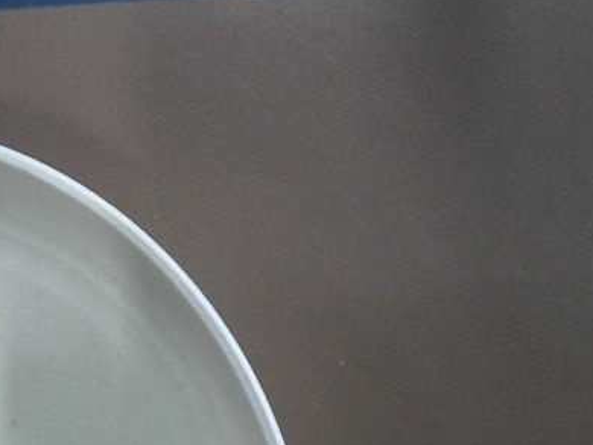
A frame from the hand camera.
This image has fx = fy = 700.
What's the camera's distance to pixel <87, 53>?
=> From where the picture was taken, pixel <87, 53> is about 17.6 centimeters away.
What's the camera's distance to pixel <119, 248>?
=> From where the picture was taken, pixel <119, 248> is about 16.2 centimeters away.
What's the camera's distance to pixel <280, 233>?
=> From where the picture was taken, pixel <280, 233> is about 17.3 centimeters away.
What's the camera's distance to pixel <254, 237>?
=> From where the picture was taken, pixel <254, 237> is about 17.3 centimeters away.
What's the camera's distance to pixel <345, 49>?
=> From where the picture was taken, pixel <345, 49> is about 17.5 centimeters away.
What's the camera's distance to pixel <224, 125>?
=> From where the picture was taken, pixel <224, 125> is about 17.4 centimeters away.
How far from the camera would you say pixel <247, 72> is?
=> From where the picture was taken, pixel <247, 72> is about 17.5 centimeters away.
